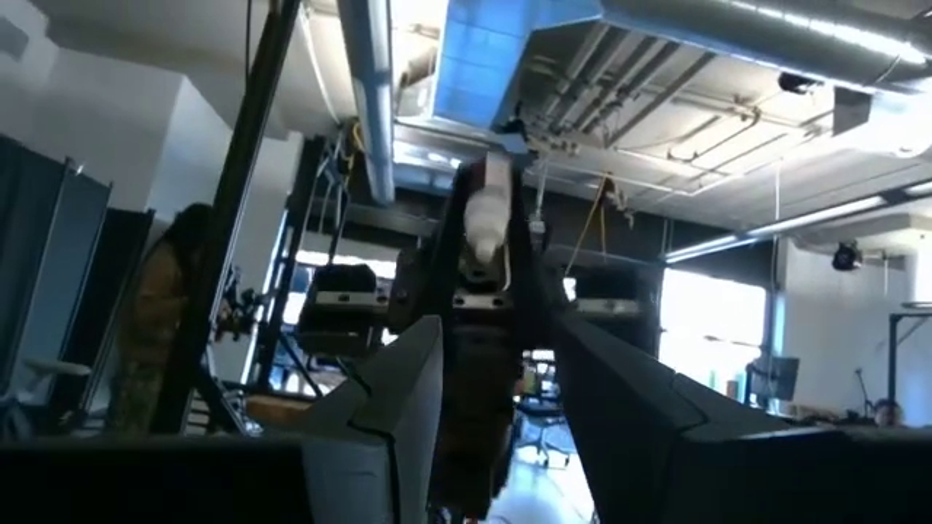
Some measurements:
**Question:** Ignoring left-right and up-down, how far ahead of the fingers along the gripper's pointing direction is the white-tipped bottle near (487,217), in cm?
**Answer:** approx. 8.4 cm

